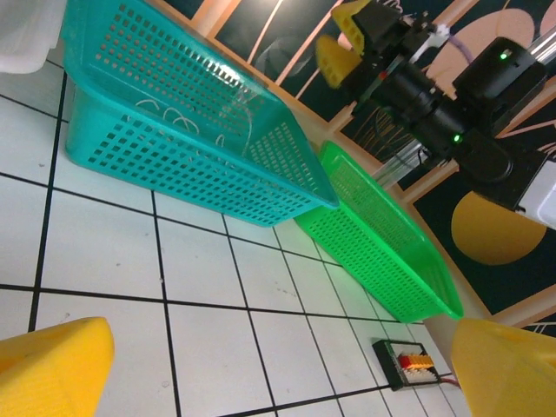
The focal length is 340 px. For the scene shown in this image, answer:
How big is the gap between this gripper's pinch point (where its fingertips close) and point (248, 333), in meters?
0.276

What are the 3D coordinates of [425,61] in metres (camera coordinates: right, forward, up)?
(0.302, 0.692, 0.303)

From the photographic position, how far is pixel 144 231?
34.0 centimetres

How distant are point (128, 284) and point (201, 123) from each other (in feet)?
1.102

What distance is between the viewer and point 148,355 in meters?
0.263

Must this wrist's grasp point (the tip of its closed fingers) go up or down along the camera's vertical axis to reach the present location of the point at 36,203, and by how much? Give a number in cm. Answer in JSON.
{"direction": "up", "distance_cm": 4.0}

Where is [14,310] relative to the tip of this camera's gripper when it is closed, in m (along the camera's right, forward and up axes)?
(-0.171, 0.127, -0.031)

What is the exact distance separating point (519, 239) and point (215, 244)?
2.095ft

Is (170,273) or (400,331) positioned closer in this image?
(170,273)

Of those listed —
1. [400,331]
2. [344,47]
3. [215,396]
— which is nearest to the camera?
[215,396]

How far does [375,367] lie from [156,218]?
0.357m

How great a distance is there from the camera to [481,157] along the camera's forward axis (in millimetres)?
333

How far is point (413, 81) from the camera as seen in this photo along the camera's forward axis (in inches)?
14.40

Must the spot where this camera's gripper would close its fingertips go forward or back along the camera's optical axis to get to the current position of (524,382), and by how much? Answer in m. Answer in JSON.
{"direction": "back", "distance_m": 0.025}

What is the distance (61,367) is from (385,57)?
0.379 m

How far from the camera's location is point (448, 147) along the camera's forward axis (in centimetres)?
36.8

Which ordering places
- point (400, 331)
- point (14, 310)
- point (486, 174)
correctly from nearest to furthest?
point (14, 310) → point (486, 174) → point (400, 331)

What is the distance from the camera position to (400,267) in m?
0.541

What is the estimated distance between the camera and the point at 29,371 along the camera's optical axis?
65mm

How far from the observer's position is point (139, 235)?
33.2cm

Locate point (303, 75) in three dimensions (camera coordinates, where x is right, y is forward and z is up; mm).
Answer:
(51, 636, 251)

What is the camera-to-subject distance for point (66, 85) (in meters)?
0.394

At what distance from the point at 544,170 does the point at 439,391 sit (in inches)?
16.67

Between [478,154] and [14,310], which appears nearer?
[14,310]

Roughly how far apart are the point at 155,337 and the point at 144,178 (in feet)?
0.543

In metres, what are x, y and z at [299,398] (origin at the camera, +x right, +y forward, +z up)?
(0.023, 0.343, -0.189)

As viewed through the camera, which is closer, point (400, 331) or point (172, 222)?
point (172, 222)
